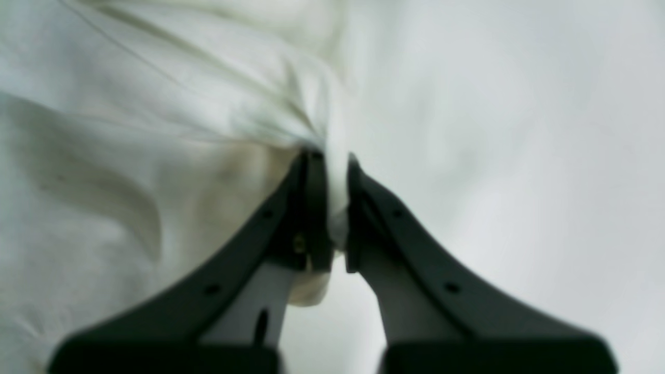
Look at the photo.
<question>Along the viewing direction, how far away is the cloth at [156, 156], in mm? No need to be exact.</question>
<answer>125 mm</answer>
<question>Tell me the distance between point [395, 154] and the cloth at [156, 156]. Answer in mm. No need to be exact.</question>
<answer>125 mm</answer>
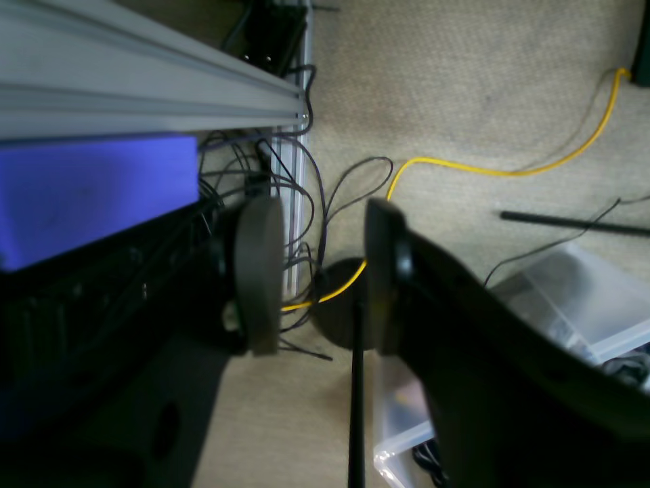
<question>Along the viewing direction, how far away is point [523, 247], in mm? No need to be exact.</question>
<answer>766 mm</answer>
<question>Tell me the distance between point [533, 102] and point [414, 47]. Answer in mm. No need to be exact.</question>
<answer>241 mm</answer>
